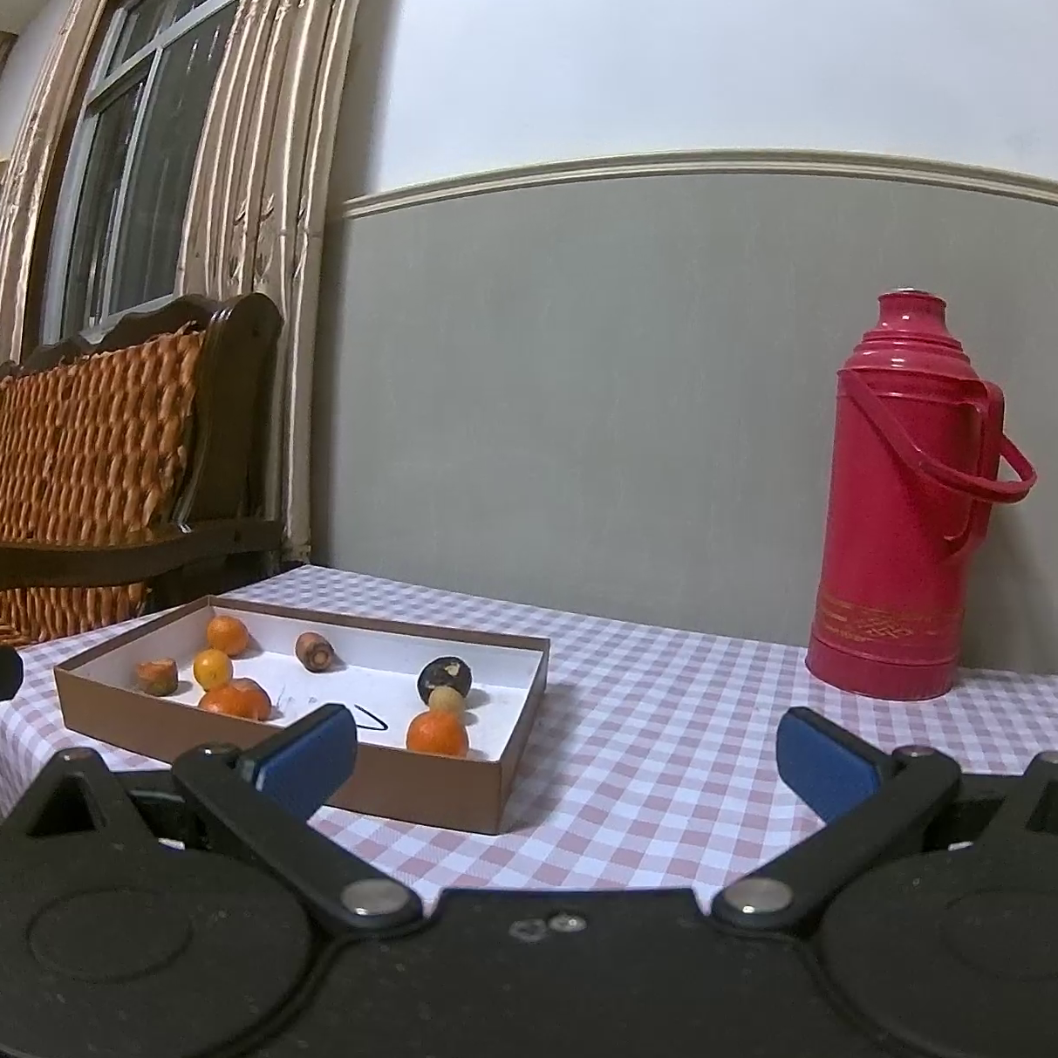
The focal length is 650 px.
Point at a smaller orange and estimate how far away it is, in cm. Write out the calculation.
Pixel: (436, 730)
Edge pixels: (409, 728), (467, 736)
Size in pixels = √((467 − 409)² + (736 − 728)²) = 59 px
Physical size ≈ 3.6 cm
Distance from the camera = focal length × physical size ÷ size in pixels = 650 × 3.6 ÷ 59 = 39.7 cm
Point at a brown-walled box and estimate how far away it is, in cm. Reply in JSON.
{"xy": [383, 656], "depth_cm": 52.7}
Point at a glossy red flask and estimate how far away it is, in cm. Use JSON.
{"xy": [921, 474], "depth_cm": 44.3}
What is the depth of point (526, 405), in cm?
78.9
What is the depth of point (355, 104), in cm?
85.7
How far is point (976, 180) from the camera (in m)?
0.537
